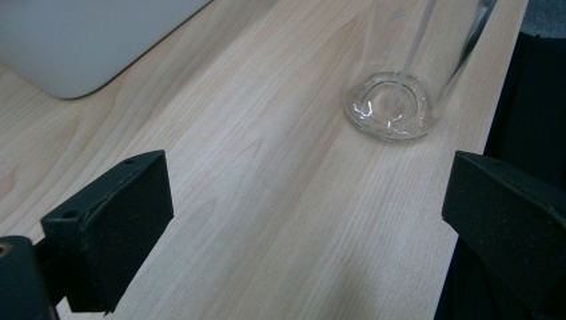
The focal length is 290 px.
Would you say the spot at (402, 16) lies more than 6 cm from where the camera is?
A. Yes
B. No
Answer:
A
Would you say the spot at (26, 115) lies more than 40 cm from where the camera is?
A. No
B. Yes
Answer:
A
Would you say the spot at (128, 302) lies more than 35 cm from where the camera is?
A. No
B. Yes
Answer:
A
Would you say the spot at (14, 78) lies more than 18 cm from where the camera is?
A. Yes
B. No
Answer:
A
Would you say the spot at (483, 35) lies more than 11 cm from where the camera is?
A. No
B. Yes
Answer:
B
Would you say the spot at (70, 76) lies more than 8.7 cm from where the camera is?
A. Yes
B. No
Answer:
A
